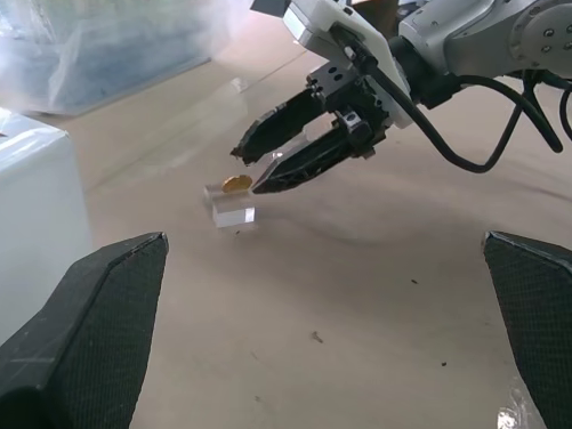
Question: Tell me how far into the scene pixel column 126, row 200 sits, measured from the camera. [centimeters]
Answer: 32.5 cm

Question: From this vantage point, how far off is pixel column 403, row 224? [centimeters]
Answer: 32.7 cm

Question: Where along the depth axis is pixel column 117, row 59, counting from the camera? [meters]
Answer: 0.448 m

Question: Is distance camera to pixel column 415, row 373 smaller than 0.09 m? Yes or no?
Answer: no

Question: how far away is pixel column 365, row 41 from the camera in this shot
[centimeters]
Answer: 23.7 cm

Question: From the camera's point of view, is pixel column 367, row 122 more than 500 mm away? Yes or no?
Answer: no

